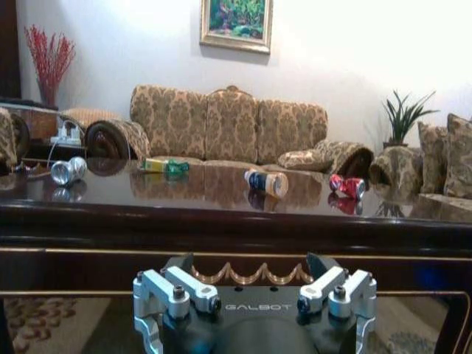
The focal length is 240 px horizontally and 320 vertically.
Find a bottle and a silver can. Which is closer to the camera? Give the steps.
Bottle: at (273, 184), depth ≈ 81.1 cm
Silver can: at (66, 172), depth ≈ 72.7 cm
Depths: 72.7 < 81.1
Answer: silver can
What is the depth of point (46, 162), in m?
1.804
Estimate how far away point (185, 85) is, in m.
2.685
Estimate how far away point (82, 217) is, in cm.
61.1
